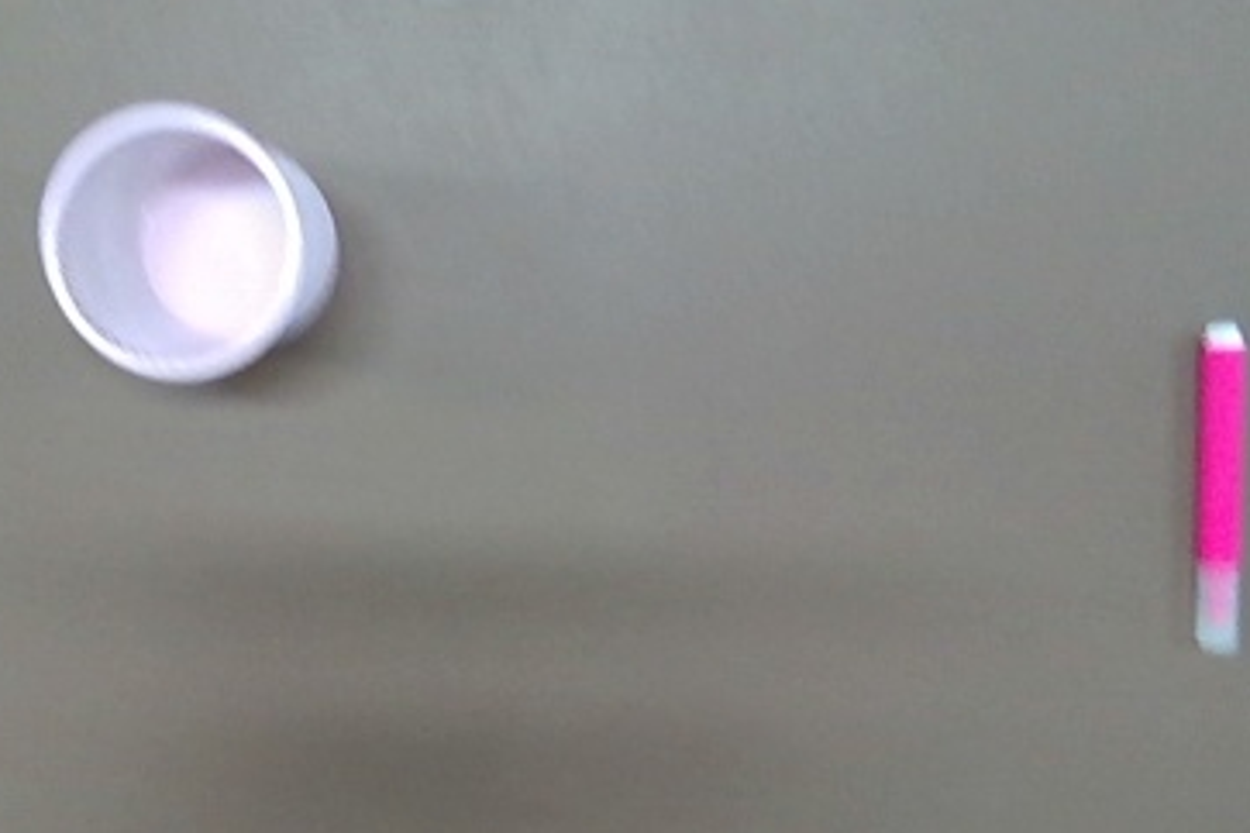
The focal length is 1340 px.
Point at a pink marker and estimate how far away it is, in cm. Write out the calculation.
Pixel: (1220, 421)
Edge pixels: (1216, 652), (1225, 322)
Apparent span = √((1225 - 1216)² + (652 - 322)²) = 330 px
Actual span ≈ 13.6 cm
Distance from the camera = focal length × actual span / apparent span = 1340 × 13.6 / 330 = 55.2 cm
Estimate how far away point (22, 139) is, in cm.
53.2
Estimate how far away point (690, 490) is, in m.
0.55
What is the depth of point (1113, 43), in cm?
50.2
